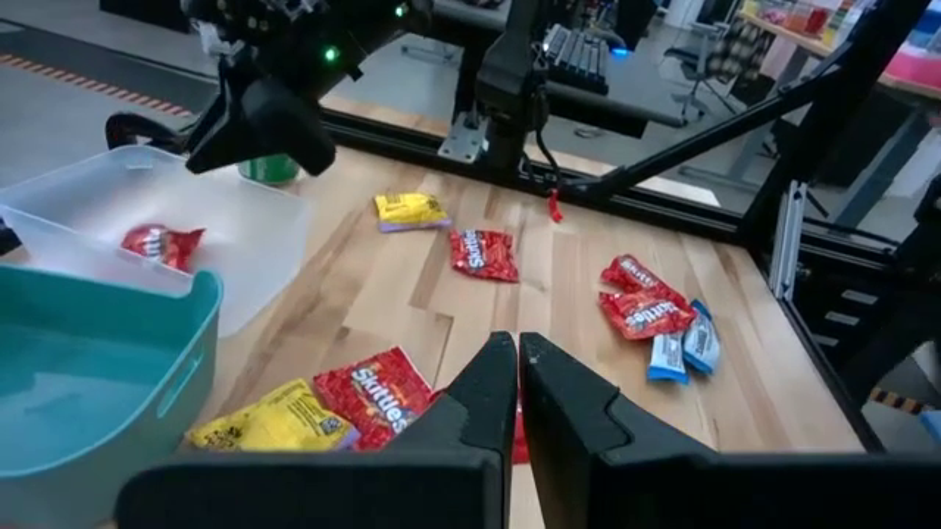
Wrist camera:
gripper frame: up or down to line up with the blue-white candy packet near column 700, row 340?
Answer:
down
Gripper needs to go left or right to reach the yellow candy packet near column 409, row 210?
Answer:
left
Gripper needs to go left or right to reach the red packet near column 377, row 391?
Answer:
left
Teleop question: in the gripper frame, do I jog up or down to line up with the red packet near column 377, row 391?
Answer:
down
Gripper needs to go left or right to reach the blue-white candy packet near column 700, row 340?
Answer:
right
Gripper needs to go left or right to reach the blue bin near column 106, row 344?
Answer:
left
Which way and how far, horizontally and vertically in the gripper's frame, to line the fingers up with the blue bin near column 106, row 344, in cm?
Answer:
left 26.2, then down 10.3
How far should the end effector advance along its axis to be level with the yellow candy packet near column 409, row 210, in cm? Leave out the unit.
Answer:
41.8
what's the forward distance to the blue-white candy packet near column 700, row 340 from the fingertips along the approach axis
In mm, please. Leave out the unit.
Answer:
299
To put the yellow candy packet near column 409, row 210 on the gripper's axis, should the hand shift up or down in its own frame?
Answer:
down
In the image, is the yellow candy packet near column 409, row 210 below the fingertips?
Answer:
no
